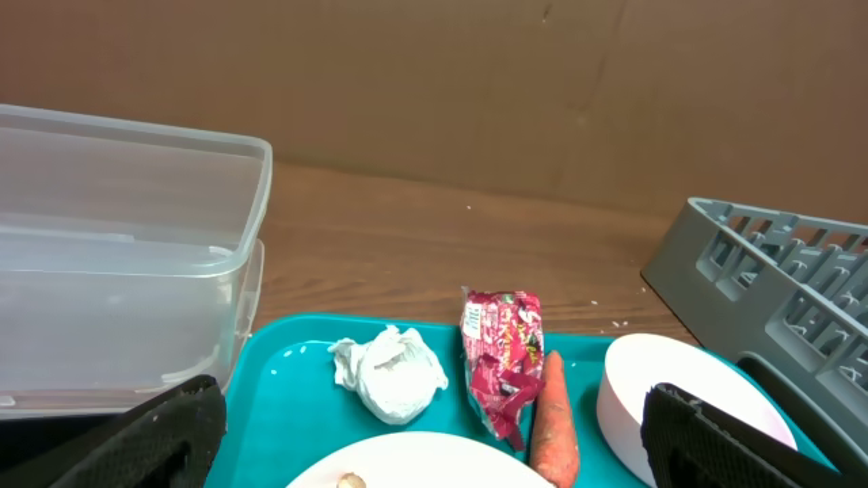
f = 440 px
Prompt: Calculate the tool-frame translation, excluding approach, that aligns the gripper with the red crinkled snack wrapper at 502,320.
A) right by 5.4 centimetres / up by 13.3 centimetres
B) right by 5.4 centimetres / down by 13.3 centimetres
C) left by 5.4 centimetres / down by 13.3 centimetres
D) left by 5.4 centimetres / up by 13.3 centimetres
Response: B

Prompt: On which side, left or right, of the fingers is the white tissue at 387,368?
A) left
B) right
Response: A

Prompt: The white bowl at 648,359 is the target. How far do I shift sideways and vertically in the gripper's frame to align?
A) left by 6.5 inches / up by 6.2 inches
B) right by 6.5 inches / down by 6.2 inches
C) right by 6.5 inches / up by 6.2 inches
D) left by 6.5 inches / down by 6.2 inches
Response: B

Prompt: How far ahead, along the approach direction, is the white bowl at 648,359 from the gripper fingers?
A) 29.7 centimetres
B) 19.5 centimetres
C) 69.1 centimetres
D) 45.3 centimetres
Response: B

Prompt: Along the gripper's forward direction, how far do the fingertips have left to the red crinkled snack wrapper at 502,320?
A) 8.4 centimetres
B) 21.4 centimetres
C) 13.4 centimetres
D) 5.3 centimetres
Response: B

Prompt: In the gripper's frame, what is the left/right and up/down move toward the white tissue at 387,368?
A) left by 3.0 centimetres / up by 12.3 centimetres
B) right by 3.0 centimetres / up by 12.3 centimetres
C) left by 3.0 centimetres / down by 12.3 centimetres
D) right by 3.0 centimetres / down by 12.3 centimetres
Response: C

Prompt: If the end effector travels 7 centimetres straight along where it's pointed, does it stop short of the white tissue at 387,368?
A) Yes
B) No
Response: A

